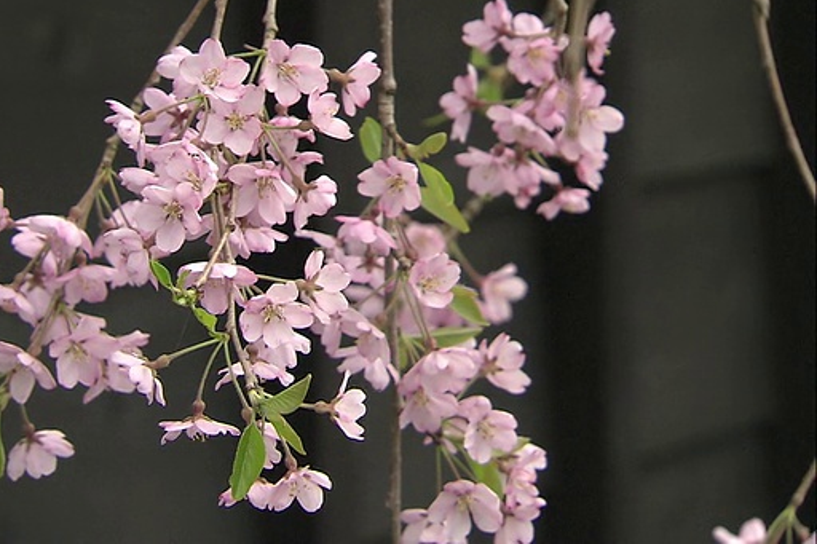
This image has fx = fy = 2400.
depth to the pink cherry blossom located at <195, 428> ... 915 mm
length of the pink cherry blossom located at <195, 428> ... 29 mm
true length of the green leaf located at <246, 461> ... 29 mm
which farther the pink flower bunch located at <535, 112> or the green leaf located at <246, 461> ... the pink flower bunch
